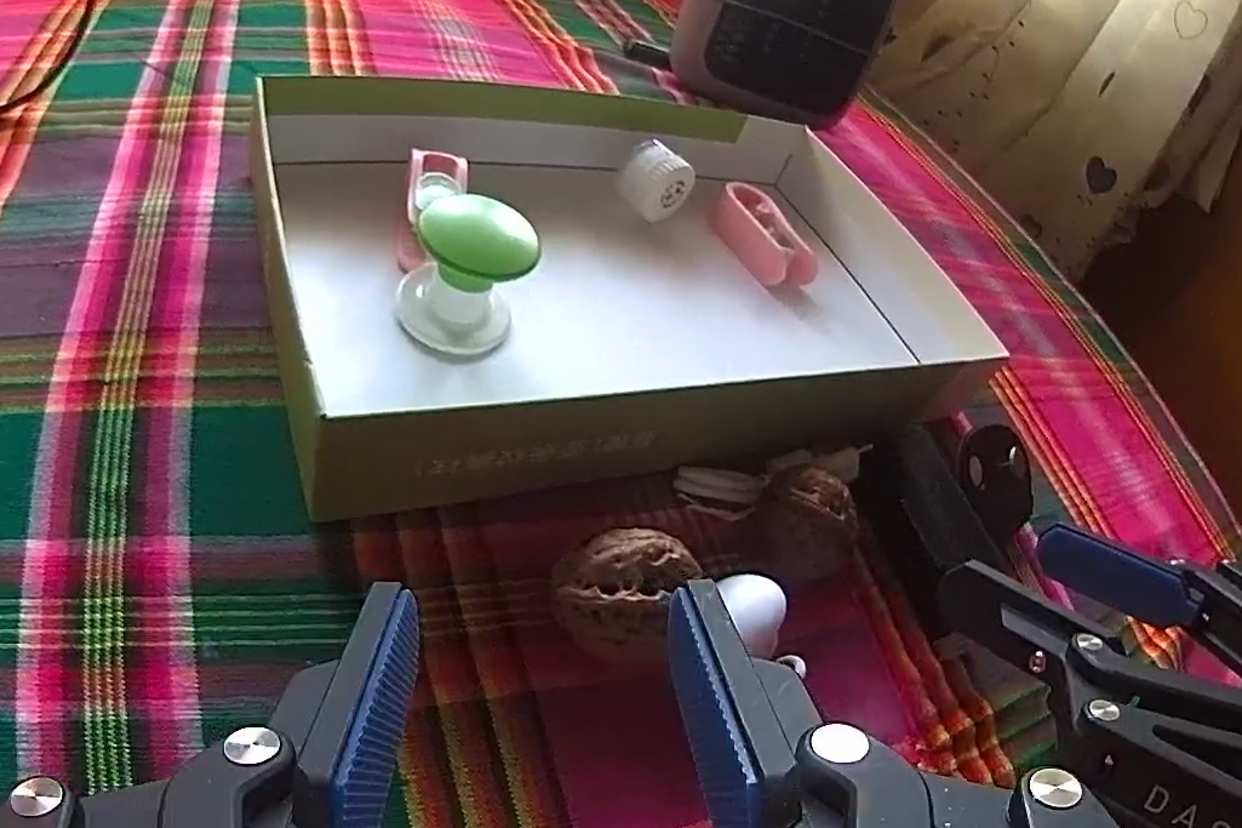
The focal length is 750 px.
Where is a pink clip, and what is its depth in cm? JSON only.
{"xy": [753, 223], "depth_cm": 26.7}
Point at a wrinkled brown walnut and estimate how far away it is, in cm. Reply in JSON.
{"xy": [617, 584], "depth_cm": 14.3}
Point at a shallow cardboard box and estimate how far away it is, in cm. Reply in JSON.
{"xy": [645, 355], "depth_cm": 22.4}
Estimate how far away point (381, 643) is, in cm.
10.0
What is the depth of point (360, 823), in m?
0.07
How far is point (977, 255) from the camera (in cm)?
38.4
